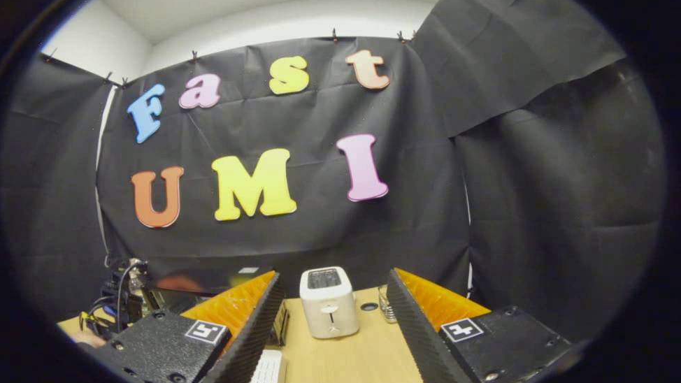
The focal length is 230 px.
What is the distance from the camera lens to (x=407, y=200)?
922mm

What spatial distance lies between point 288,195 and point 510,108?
92.0cm

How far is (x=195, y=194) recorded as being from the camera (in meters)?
0.839

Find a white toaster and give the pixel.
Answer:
(328, 302)

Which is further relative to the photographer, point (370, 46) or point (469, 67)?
point (370, 46)

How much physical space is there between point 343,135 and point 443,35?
0.761m

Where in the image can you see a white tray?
[269, 370]

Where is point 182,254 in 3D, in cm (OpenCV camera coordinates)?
(-69.9, 32.9, 78.5)

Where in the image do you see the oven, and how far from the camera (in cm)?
[182,282], 47.5 cm

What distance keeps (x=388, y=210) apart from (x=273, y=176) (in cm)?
50.2

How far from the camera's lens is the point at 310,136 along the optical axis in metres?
0.933

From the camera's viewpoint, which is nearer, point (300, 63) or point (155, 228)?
point (155, 228)

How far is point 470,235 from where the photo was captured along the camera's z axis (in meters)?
0.860

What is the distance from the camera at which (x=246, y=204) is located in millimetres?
875

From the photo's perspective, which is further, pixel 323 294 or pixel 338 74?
pixel 338 74

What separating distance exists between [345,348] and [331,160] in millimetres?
770

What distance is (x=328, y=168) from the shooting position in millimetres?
918

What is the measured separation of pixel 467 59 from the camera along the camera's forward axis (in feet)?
2.134

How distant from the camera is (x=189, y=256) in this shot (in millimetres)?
793

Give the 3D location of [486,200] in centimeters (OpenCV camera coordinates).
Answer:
(57.5, 4.2, 75.2)
